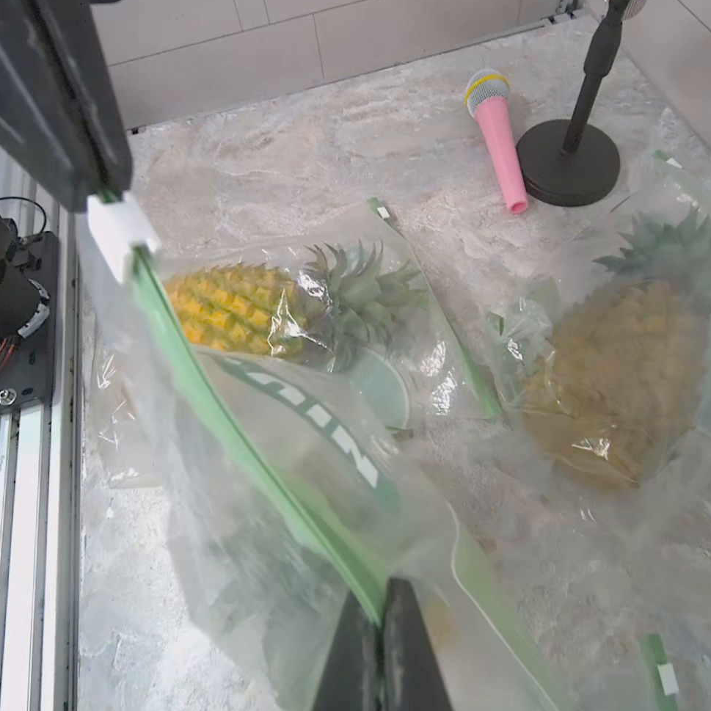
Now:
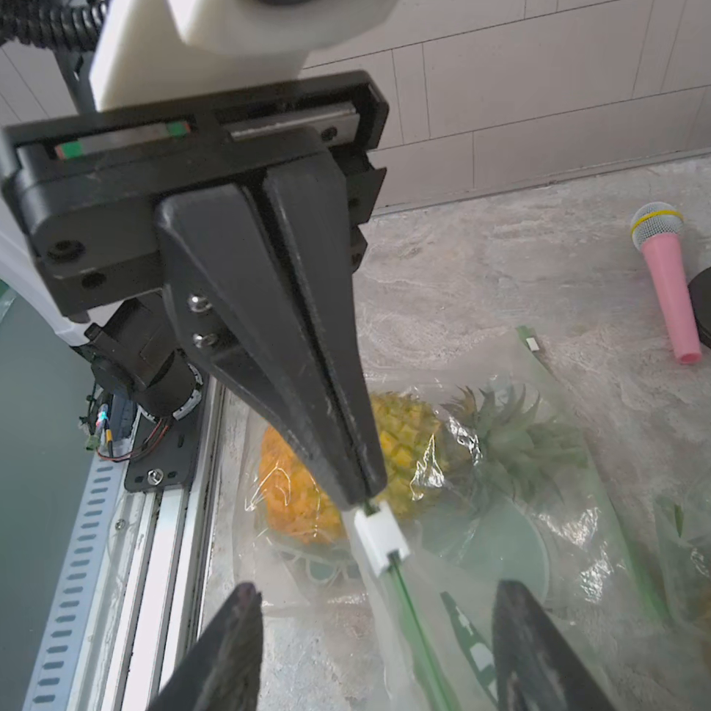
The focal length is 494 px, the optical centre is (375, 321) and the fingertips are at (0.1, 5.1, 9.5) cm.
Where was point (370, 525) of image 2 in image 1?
[110, 215]
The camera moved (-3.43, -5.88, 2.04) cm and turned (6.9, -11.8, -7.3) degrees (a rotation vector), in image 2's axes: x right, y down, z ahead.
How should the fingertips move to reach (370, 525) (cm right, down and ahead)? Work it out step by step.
Match in image 1: (110, 215)
Lens distortion: small, but non-square pixels can throw off triangulation
Depth by eye ≈ 12.5 cm
Right of the camera ≈ -0.1 cm
Down from the camera ≈ 4.8 cm
From the fingertips = (right, down, depth) - fingertips = (-0.1, 4.8, 12.5) - (0.1, 5.1, 9.5) = (-0.2, -0.3, 3.0) cm
Between the fingers? no
